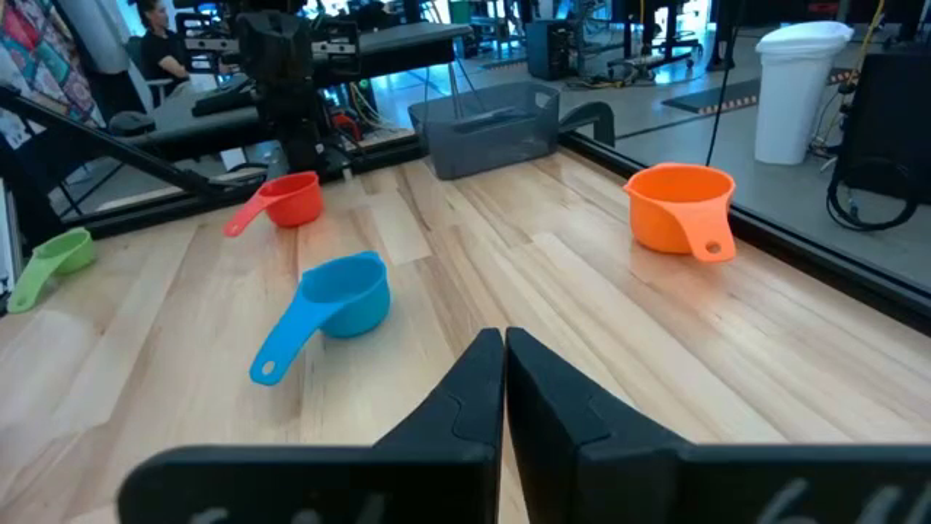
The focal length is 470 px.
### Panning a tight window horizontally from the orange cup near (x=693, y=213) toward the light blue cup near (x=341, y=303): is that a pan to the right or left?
Left

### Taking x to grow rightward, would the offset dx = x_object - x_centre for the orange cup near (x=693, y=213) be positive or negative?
Positive

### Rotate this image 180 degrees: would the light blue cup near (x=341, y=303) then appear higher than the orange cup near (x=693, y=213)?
Yes

